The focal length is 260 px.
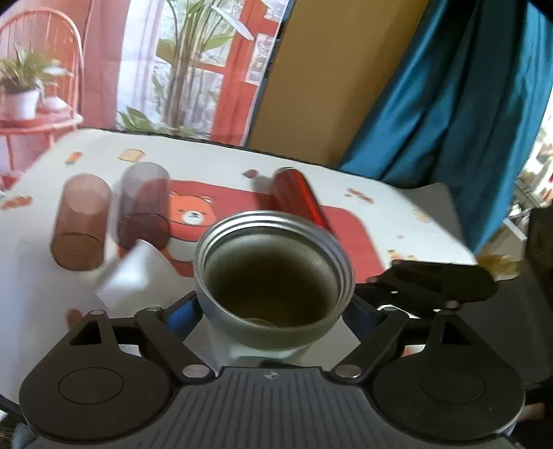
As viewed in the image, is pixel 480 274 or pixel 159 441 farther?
pixel 480 274

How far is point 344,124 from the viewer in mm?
558

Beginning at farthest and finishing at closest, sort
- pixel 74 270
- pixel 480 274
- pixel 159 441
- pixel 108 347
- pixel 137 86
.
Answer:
pixel 137 86 > pixel 74 270 > pixel 480 274 > pixel 108 347 > pixel 159 441

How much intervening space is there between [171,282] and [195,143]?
36.1 centimetres

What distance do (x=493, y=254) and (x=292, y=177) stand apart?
0.863 meters

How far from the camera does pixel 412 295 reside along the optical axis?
14.6 centimetres

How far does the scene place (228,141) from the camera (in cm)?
71.3

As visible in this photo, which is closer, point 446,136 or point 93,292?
point 93,292

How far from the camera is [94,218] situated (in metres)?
0.213

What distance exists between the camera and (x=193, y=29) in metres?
0.451

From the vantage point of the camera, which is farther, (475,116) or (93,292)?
(475,116)

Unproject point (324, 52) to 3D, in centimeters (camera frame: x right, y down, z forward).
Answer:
(11.7, -42.7, 48.7)

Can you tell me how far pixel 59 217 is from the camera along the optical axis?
0.190 m

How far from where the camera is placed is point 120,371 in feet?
0.173

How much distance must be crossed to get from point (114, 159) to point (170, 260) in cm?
24.1

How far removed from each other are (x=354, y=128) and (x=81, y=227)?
567mm

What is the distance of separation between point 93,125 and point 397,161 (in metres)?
0.821

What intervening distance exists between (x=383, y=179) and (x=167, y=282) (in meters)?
0.592

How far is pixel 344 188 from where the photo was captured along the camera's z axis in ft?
1.720

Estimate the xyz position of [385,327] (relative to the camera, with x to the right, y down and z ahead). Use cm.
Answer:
(4.0, 3.3, 8.1)

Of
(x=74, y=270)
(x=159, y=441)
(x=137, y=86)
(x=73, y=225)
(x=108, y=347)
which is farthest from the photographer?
(x=137, y=86)

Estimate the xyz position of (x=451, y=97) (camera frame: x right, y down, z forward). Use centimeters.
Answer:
(37.1, -28.7, 38.9)

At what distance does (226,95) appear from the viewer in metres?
0.610
